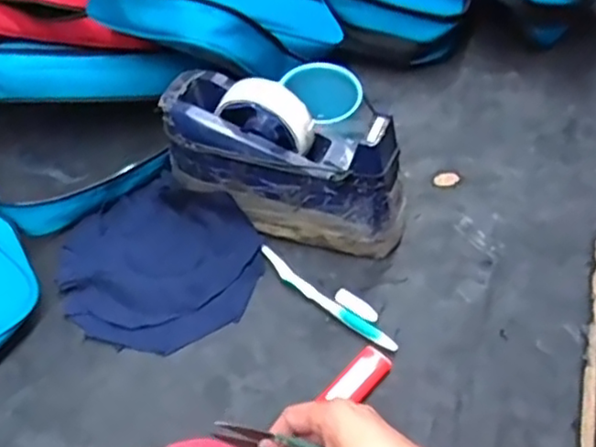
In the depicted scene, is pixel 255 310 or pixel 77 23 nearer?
pixel 255 310

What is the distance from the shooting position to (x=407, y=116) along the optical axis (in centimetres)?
67.9

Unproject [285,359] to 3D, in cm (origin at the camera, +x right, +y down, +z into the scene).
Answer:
(-1.0, 10.3, 49.2)

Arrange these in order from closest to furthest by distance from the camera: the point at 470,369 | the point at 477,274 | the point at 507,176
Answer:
the point at 470,369, the point at 477,274, the point at 507,176

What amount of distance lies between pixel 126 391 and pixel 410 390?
0.210m

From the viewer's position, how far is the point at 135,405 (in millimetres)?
474

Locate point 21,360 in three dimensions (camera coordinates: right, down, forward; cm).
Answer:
(-22.0, 10.9, 51.0)

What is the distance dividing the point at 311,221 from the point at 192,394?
0.559 feet

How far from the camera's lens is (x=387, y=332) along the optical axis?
51.4 centimetres

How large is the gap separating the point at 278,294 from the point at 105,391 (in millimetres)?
155

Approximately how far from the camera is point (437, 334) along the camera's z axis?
0.512 meters

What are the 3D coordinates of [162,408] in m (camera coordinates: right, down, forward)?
(-0.099, 0.136, 0.473)

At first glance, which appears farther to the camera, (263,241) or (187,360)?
(263,241)

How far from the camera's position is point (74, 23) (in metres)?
0.656

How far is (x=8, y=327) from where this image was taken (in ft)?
1.641

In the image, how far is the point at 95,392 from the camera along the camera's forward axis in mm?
483

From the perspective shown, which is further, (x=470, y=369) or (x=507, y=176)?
(x=507, y=176)

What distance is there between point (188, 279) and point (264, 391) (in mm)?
119

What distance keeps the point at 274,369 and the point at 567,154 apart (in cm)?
35.9

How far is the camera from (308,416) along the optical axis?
40.5 centimetres

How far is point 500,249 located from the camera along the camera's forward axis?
56.0 cm

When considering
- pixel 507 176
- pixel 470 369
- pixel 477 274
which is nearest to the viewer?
pixel 470 369

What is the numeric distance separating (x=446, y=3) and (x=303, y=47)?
18.7cm
